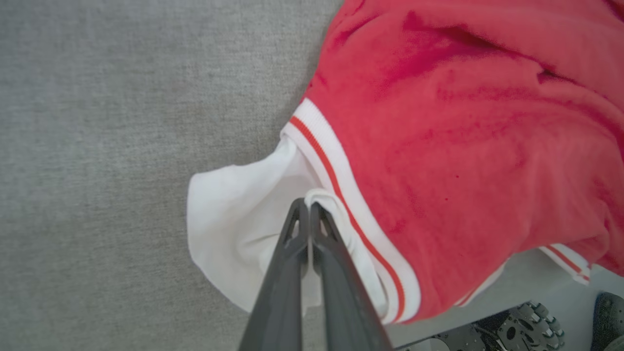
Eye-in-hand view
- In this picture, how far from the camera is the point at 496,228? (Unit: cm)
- 14 centimeters
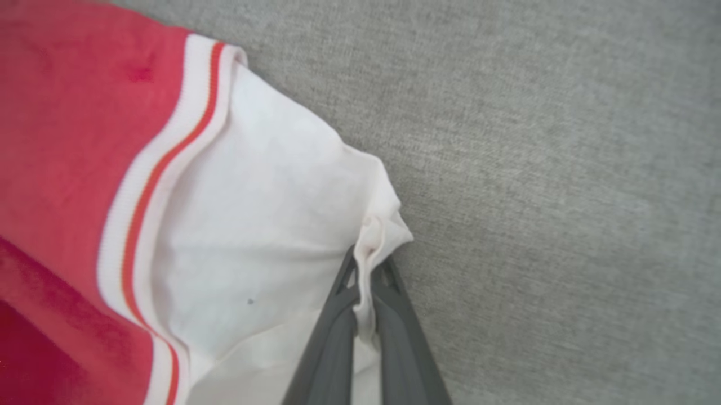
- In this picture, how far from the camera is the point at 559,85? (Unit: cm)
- 9 centimeters
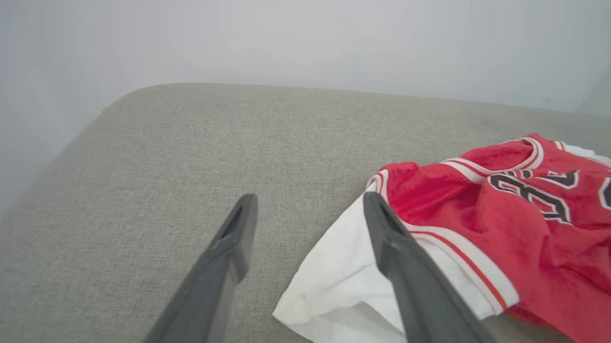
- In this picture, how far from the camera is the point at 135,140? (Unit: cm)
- 32 centimeters
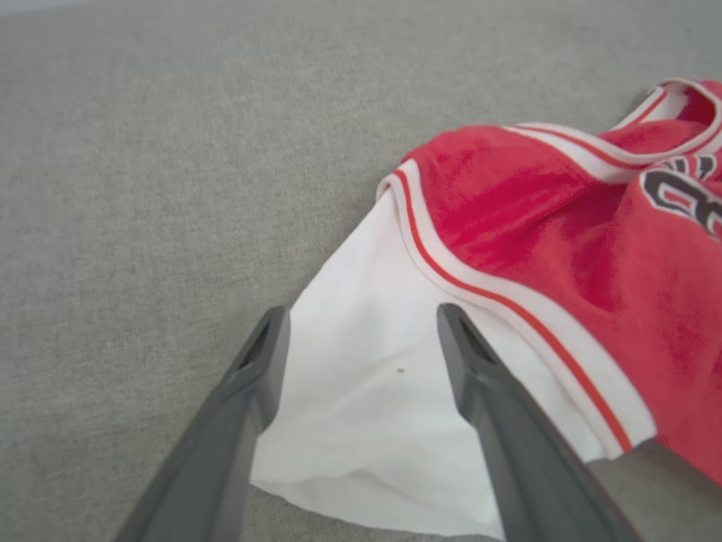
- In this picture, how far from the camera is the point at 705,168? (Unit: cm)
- 16 centimeters
